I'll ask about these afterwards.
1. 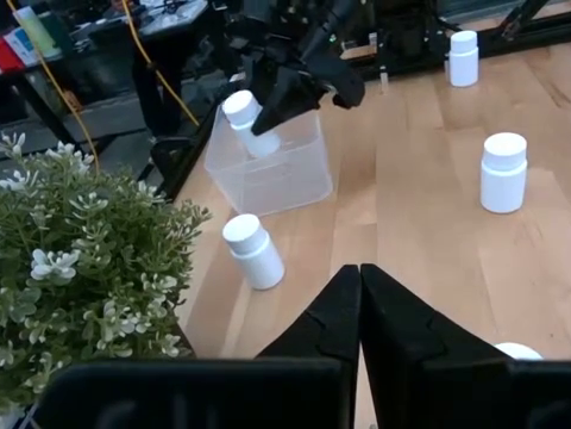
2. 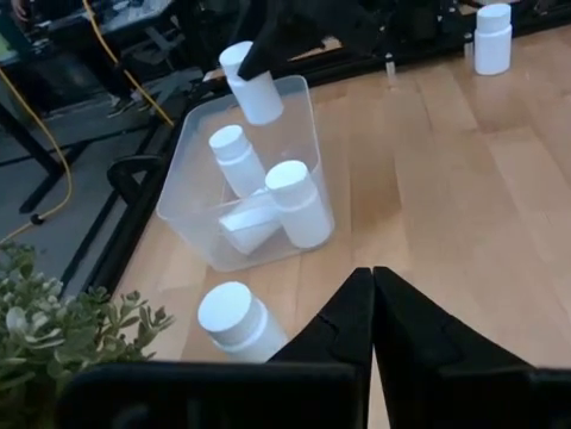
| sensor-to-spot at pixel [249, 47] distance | 36.1 centimeters |
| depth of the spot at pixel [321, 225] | 33.5 centimeters |
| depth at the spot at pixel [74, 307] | 15.5 centimeters |
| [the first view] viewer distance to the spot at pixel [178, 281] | 25.0 centimeters |
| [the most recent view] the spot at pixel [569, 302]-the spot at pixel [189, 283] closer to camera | the spot at pixel [569, 302] |
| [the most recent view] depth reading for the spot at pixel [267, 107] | 34.8 centimeters |
